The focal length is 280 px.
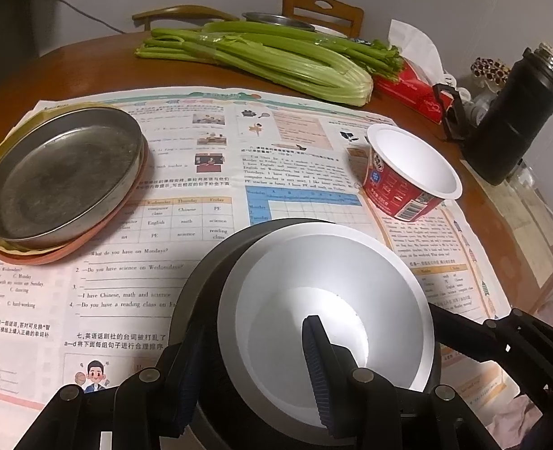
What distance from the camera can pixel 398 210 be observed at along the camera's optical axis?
23.8 centimetres

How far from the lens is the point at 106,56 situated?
15.15 inches

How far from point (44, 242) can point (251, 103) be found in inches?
10.74

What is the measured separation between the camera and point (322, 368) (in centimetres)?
8.2

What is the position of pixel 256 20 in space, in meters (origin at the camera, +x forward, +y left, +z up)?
(0.473, 0.034, 0.434)

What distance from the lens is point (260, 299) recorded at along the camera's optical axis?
0.148m

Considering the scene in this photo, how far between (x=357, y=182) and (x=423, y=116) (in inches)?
13.71

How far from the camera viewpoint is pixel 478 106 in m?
0.469

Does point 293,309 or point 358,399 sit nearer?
point 358,399

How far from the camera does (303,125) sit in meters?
0.314

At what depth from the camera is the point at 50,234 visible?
0.119 meters

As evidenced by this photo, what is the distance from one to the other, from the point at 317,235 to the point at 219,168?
0.126m

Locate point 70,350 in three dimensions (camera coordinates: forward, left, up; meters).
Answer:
(0.117, 0.120, -0.070)

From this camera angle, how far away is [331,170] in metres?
0.268

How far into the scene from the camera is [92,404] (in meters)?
0.058

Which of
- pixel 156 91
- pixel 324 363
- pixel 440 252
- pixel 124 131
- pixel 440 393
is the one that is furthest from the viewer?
pixel 156 91

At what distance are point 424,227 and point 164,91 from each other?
0.339 metres

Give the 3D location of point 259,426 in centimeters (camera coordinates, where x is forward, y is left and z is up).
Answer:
(8.6, 0.6, -7.7)

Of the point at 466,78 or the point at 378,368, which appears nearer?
the point at 378,368

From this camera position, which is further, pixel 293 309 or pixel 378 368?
pixel 293 309

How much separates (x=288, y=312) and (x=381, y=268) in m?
0.059

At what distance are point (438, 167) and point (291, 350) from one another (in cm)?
23.8

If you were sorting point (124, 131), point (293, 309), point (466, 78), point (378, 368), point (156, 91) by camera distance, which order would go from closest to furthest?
point (378, 368), point (293, 309), point (124, 131), point (156, 91), point (466, 78)
